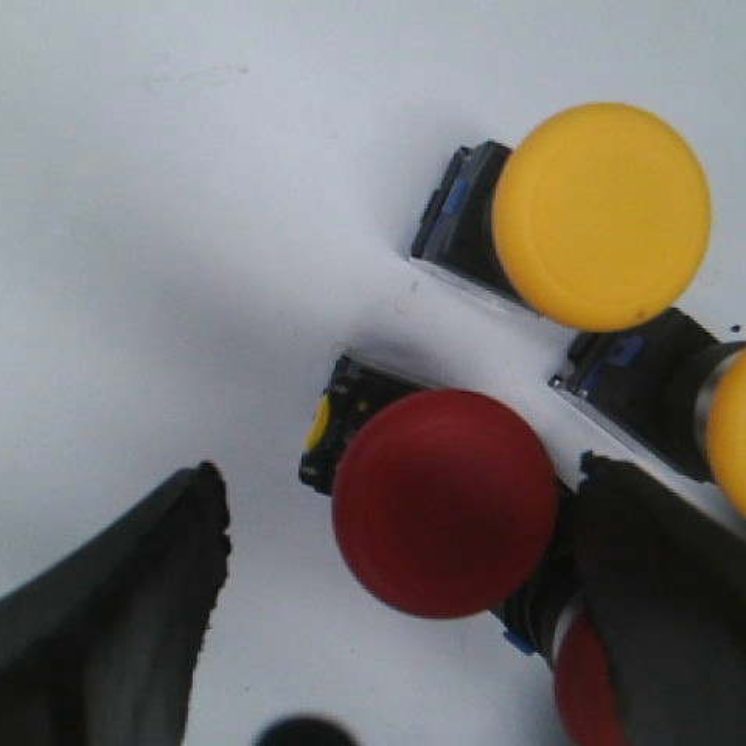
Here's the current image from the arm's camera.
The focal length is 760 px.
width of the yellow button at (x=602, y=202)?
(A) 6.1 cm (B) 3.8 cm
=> B
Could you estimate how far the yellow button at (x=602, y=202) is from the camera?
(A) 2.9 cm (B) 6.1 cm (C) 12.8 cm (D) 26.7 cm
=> C
